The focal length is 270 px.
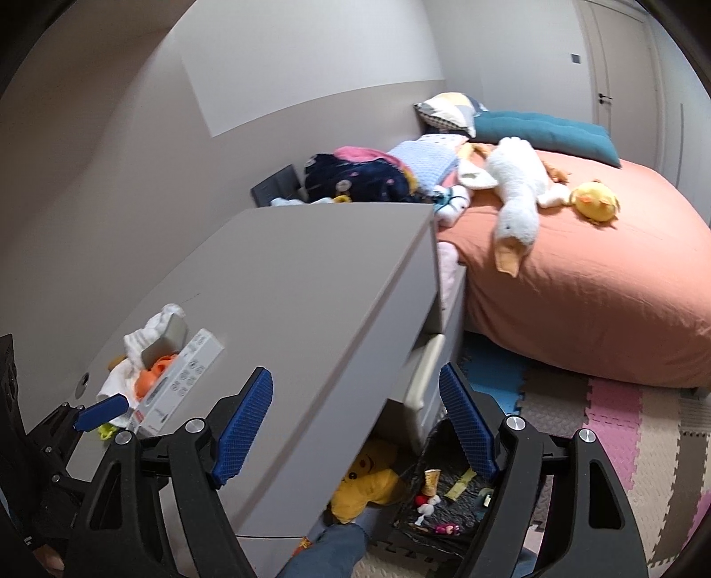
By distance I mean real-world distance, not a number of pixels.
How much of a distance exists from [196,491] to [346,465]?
308 millimetres

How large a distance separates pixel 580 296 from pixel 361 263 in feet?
2.27

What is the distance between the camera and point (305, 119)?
740mm

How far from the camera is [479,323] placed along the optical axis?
0.86m

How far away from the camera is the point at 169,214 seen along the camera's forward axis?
1.569 ft

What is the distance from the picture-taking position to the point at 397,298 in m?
0.33

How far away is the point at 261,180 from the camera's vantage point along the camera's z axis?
2.204ft

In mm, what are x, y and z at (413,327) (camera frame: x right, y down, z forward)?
(88, 44, 416)

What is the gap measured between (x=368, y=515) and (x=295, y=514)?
0.64 m

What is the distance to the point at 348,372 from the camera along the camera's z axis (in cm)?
25.9

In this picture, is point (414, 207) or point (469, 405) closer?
point (469, 405)

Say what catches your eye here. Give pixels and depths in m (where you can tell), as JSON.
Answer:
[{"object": "black trash bag", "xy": [449, 503], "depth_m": 0.618}, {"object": "orange cover", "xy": [578, 289], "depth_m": 0.592}, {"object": "white goose plush", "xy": [516, 199], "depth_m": 0.720}, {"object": "yellow chick plush", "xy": [593, 199]}, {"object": "box", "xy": [177, 383], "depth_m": 0.238}]

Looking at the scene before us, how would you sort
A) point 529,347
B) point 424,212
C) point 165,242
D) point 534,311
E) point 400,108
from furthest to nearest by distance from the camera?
point 400,108 → point 529,347 → point 534,311 → point 165,242 → point 424,212

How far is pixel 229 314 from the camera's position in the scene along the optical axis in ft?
1.10

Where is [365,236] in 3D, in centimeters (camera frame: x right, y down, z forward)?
(1.3, -8.9, 38.2)

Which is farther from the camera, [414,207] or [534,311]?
[534,311]

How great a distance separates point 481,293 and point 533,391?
440 mm

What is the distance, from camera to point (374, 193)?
2.020 feet
